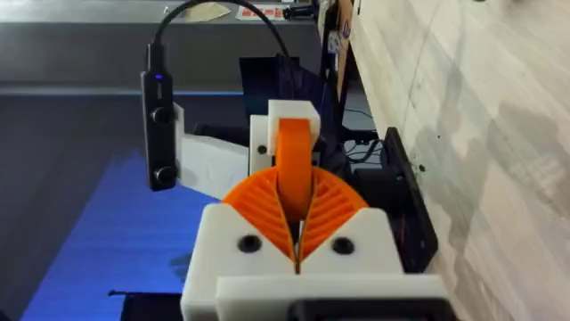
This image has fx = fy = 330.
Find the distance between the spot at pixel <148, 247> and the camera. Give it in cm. 254.7 centimetres
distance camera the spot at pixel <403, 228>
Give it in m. 0.416 metres
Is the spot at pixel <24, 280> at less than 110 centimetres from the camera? nope
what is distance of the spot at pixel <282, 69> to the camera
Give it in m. 1.181 metres
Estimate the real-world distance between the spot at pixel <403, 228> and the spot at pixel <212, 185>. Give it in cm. 24.9 centimetres
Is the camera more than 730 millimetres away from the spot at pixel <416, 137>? nope
